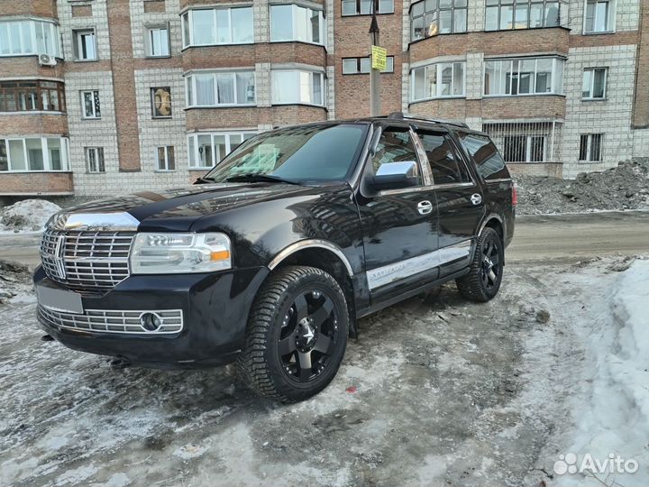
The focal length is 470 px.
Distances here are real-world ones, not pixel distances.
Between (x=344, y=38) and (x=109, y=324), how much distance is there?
25161 mm

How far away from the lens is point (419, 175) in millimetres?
4164

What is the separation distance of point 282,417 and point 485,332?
7.39ft

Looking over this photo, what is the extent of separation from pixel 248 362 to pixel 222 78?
2272cm

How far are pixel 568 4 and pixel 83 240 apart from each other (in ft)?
85.9

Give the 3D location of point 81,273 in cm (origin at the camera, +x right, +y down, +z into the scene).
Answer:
(-140, 17, 273)

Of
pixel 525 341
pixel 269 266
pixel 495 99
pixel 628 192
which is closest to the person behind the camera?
pixel 269 266

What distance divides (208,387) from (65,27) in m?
28.2

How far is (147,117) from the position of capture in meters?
25.3

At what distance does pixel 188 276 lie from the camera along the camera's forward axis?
2.54m

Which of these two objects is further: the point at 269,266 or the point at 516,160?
the point at 516,160

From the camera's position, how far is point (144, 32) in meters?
24.8

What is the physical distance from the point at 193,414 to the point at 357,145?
2.25 meters

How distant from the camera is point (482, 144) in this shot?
5523 mm

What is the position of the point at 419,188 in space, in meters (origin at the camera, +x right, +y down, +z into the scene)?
(0.82, -0.48, 4.09)

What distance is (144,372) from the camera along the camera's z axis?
360 cm

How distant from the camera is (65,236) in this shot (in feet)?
9.23

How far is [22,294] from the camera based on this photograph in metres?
5.99

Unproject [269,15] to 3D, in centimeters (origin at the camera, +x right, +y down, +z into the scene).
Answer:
(-263, -1096, 2283)

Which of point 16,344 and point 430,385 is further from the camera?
point 16,344

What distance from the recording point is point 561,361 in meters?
3.63

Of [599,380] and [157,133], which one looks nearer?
[599,380]

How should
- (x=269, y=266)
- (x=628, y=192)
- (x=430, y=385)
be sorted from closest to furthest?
(x=269, y=266) → (x=430, y=385) → (x=628, y=192)
